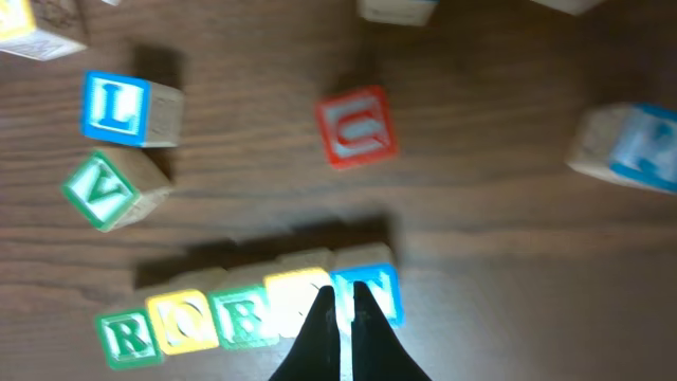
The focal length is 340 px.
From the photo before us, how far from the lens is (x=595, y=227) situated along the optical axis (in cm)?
17.4

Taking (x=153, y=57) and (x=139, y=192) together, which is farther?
(x=153, y=57)

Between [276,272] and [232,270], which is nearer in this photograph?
[276,272]

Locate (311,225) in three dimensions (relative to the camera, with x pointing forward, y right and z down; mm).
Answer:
(186, -13, 20)

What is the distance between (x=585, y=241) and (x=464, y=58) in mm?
112

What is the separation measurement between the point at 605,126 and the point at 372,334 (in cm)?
15.2

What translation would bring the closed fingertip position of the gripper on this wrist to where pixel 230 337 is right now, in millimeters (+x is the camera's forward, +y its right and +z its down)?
(70, -50, 36)

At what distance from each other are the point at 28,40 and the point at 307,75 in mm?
132

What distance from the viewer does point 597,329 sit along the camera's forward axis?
0.180 meters

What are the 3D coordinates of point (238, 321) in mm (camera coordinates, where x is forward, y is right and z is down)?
(163, -46, 63)

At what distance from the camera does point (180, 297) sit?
16.4 centimetres

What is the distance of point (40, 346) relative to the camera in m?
0.209

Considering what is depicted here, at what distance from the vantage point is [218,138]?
183 millimetres

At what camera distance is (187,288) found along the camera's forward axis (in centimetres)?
17.3

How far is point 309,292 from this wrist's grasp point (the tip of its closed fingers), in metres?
0.065

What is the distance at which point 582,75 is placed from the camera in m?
0.165

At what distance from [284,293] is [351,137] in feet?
0.256

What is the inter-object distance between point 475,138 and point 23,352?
294 millimetres

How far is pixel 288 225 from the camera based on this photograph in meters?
0.187

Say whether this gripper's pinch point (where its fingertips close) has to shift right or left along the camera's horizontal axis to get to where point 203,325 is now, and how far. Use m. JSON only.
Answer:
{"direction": "left", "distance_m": 0.063}

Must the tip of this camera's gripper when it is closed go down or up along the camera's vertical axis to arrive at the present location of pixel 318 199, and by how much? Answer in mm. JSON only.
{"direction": "up", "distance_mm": 29}

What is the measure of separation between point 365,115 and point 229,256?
0.360 ft

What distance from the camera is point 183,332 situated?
166 millimetres

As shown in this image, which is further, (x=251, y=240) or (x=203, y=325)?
(x=251, y=240)

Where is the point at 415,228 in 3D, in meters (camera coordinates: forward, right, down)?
(0.181, 0.042, 0.021)
